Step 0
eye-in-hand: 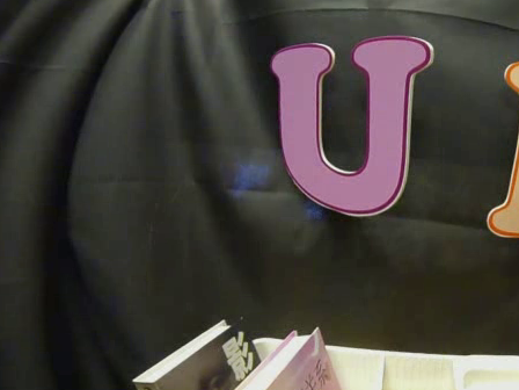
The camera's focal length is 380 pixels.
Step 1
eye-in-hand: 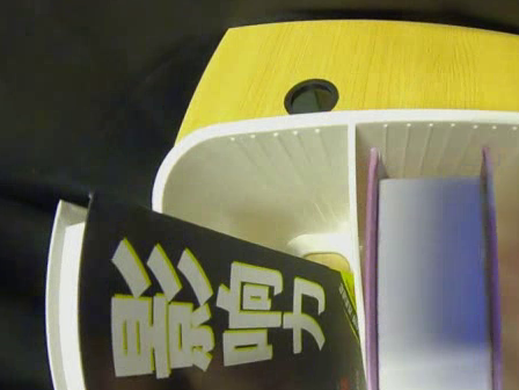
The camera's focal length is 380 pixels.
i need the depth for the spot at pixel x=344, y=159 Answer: It's roughly 6.6 inches from the lens.
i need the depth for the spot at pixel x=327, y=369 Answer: I'd estimate 7.8 inches.
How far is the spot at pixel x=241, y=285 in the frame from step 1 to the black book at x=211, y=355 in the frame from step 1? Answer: 1.4 inches
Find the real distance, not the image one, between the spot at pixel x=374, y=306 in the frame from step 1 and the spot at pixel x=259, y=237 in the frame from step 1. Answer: They're about 6.2 inches apart.
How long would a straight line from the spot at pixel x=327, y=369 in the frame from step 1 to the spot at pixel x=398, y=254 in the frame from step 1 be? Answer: Just about 5.6 inches.
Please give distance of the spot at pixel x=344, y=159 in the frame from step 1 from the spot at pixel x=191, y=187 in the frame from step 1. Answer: Looks like 2.8 inches.
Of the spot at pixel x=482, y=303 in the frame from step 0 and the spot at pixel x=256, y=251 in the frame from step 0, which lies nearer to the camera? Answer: the spot at pixel x=482, y=303 in the frame from step 0
